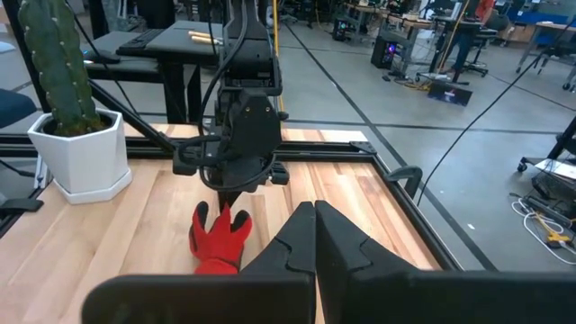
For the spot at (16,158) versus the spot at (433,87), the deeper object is the spot at (433,87).
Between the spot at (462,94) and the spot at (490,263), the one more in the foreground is the spot at (490,263).
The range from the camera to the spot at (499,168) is 8.5 feet.
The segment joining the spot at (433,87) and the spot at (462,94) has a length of 1.3 feet.
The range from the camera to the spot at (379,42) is 17.0 feet.
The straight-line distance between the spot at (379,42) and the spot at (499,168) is 11.2 feet.
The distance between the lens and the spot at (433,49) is 16.0 feet.
